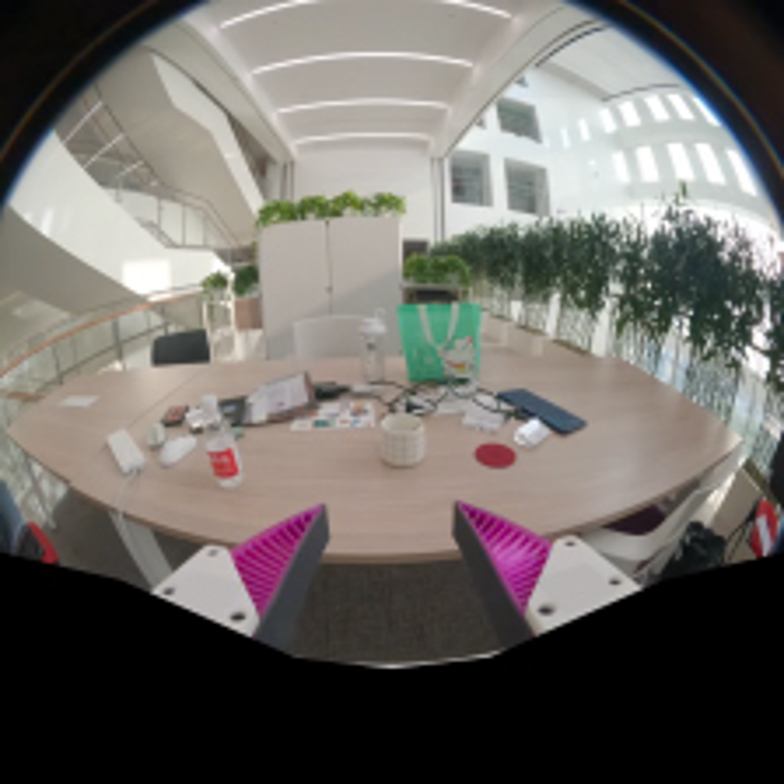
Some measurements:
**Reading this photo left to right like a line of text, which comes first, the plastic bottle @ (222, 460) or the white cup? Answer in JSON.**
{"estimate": "the plastic bottle"}

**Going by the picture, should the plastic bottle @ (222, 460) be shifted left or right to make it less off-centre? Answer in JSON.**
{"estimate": "right"}

